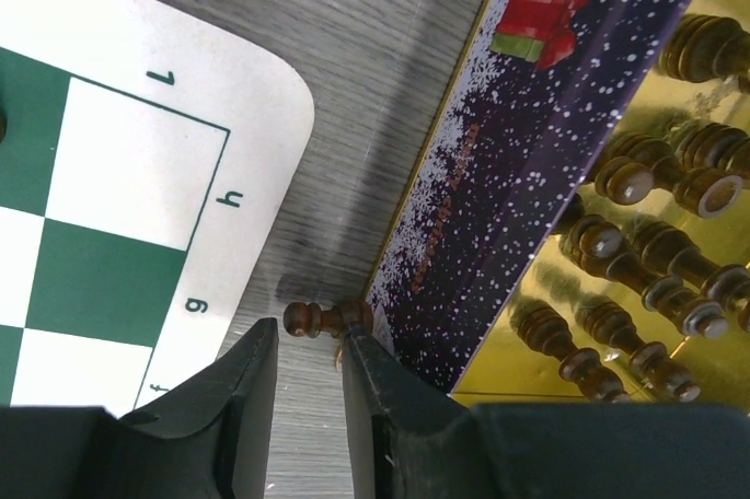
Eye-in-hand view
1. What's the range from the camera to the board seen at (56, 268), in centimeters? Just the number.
12.9
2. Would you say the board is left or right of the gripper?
left
